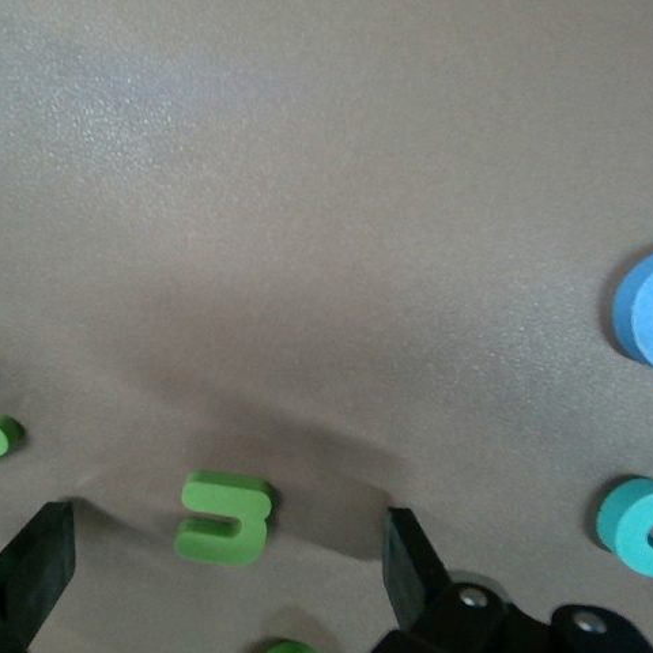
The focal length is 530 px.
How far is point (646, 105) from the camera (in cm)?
12.9
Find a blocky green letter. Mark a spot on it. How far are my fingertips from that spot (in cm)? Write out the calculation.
Where the fingertips would meet: at (229, 531), depth ≈ 16.4 cm
Blocky green letter: at (248, 504), depth ≈ 14.0 cm
Forward = object depth - fingertip depth = 14.0 - 16.4 = -2.4 cm
Right of the fingertips ≈ 0.6 cm
Down from the fingertips ≈ -1.7 cm
Straight-line distance = sqrt(forward^2 + right^2 + down^2) = sqrt((-2.4)^2 + 0.6^2 + (-1.7)^2) = 3.0 cm
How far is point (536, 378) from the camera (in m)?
0.14
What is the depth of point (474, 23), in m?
0.13
